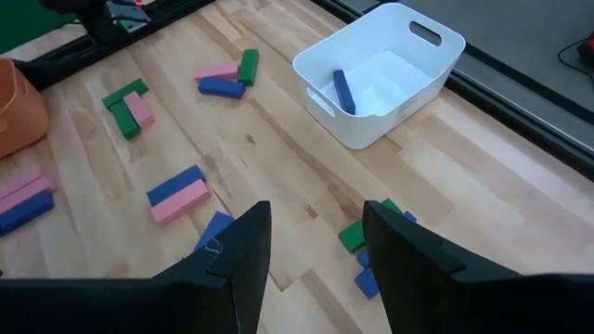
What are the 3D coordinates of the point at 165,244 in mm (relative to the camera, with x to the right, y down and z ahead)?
(-160, 98, 372)

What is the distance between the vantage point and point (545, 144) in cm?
37.1

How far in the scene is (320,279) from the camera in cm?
33.0

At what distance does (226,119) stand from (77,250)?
0.26 meters

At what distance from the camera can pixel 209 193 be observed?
400mm

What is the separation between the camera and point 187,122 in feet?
1.55

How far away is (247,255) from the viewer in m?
0.07

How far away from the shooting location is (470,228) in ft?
1.11

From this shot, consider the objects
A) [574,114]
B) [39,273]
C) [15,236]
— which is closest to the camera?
[39,273]

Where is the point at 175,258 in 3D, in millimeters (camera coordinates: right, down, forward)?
(-143, 112, 362)

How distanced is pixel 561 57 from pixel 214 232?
1.96 m

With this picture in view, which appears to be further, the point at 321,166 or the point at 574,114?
the point at 574,114

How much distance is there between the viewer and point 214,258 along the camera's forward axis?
0.07 m

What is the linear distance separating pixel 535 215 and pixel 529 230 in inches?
0.83

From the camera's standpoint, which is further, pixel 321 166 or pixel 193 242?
pixel 321 166

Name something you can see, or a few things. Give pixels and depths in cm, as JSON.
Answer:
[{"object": "white bin", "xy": [408, 79], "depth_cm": 45.7}]

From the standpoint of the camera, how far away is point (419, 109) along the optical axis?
425 millimetres

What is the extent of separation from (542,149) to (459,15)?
5.944ft
